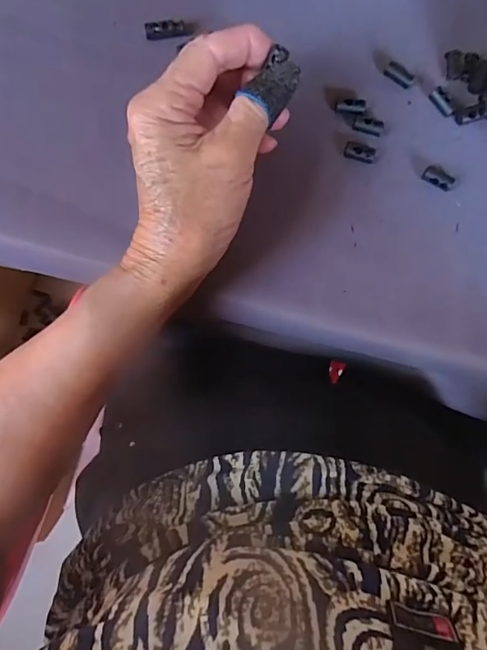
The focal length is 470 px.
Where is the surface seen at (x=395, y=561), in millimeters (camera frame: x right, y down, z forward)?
(69, 108, 212)

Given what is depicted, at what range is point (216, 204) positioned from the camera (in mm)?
223

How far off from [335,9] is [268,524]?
313mm

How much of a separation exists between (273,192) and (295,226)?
25 millimetres

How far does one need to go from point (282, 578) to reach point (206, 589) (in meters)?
0.032

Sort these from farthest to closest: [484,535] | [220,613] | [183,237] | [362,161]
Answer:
[362,161] > [484,535] > [183,237] > [220,613]

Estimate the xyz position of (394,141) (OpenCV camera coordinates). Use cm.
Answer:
(9.5, -11.5, 29.4)

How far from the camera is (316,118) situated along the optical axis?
11.56 inches

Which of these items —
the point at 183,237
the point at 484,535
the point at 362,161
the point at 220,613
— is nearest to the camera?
the point at 220,613

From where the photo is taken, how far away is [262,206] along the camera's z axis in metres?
0.285

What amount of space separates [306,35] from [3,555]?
36.9 centimetres

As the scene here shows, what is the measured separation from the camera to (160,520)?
0.866 feet

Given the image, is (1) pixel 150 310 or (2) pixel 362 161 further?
(2) pixel 362 161

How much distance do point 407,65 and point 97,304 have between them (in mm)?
245

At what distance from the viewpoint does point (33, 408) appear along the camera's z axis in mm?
240

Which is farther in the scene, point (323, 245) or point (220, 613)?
point (323, 245)

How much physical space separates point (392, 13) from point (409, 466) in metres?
0.345

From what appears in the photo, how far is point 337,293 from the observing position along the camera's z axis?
287mm

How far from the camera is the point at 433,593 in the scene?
0.198m

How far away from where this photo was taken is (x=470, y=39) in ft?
0.959

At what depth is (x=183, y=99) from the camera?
22.0 centimetres

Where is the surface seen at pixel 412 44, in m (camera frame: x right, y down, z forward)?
(0.108, -0.179, 0.296)
